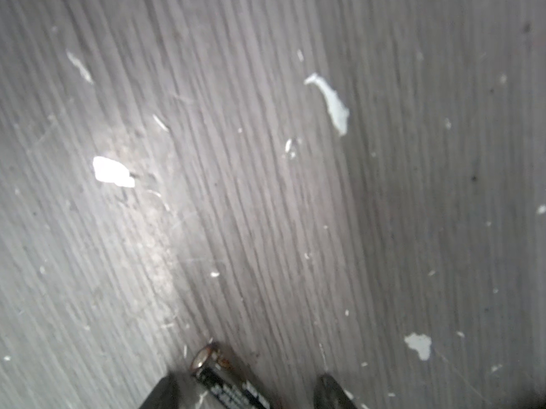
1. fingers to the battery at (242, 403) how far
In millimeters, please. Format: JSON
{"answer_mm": 8}
